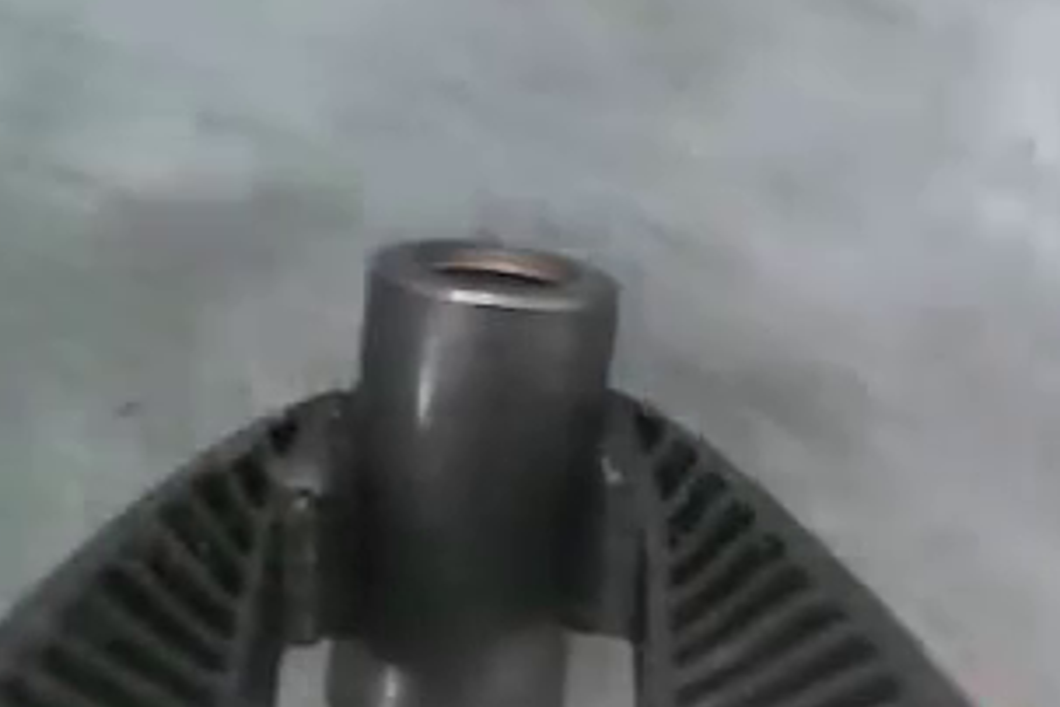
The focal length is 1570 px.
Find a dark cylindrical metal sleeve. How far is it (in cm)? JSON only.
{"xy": [488, 341], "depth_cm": 10.9}
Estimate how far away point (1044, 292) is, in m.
0.127
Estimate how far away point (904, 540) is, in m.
0.132
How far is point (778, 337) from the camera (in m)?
0.129
